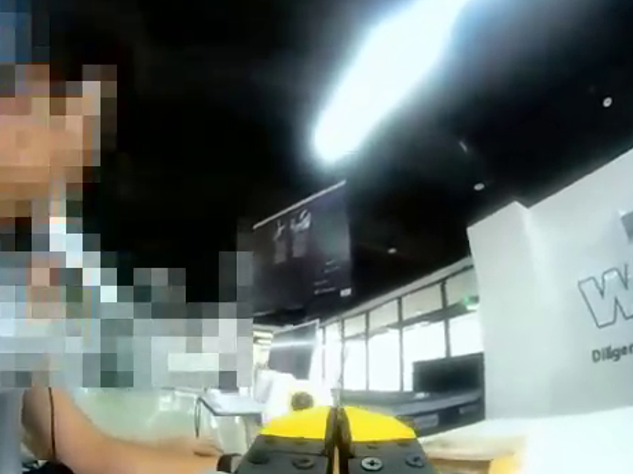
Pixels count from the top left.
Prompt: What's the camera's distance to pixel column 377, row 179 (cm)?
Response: 266

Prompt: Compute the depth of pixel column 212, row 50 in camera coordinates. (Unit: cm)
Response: 167

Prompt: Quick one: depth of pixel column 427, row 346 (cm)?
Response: 377

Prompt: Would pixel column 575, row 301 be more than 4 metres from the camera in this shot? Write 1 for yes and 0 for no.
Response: 0

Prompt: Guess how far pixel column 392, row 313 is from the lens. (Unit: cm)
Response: 464

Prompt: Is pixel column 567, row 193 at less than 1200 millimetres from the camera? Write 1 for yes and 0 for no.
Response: 0

